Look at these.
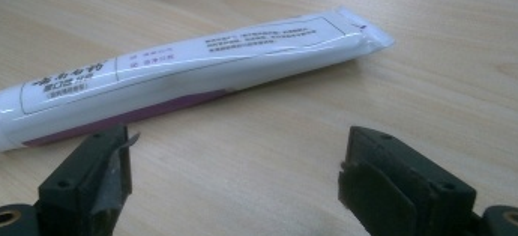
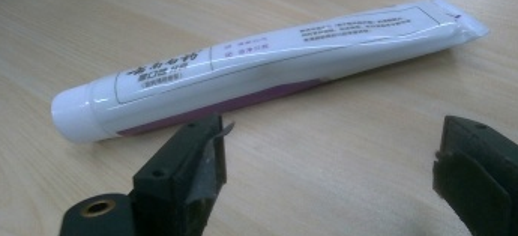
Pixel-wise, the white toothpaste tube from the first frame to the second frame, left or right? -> right
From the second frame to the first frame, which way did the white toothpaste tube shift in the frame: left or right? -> left
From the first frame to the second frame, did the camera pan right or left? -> left
